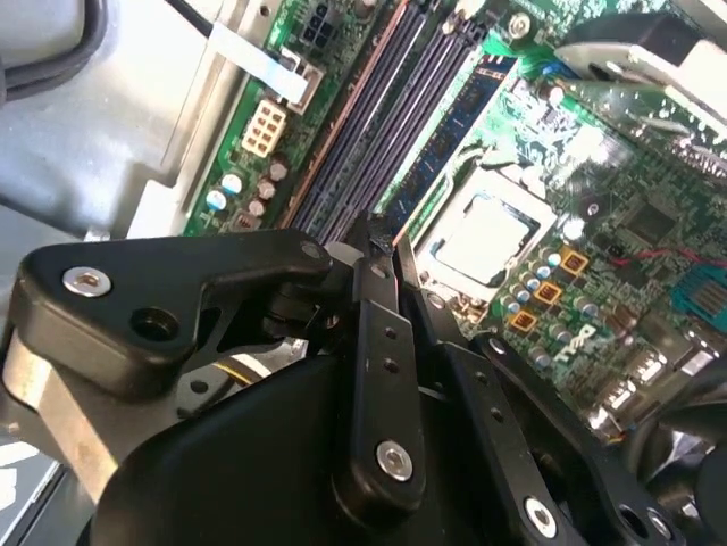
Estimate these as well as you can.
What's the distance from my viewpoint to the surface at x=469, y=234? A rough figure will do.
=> 20 centimetres
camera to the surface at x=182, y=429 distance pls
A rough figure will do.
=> 6 centimetres
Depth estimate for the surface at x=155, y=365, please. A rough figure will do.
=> 6 centimetres
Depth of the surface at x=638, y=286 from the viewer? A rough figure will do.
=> 22 centimetres
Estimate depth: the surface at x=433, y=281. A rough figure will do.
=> 21 centimetres
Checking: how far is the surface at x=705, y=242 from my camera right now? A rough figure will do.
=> 21 centimetres
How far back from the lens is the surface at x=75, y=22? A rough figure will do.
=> 17 centimetres
